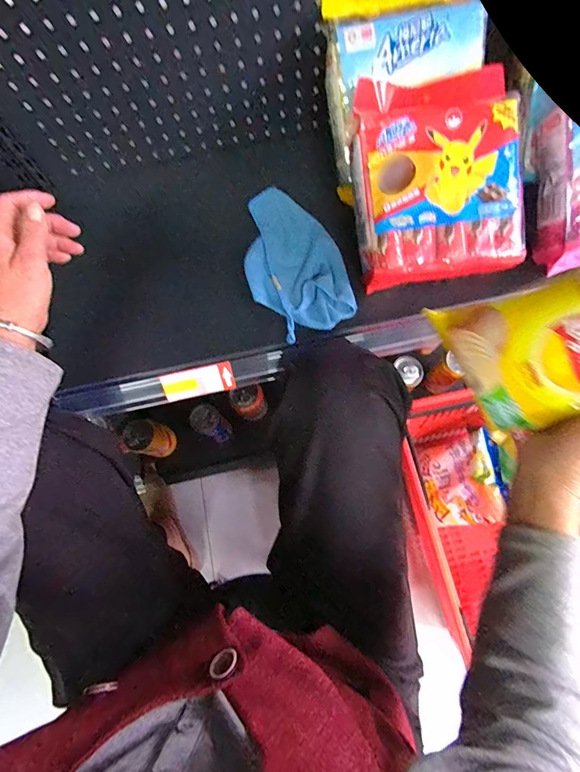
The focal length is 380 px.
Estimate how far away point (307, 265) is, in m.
0.511
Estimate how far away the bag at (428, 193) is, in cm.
45.6
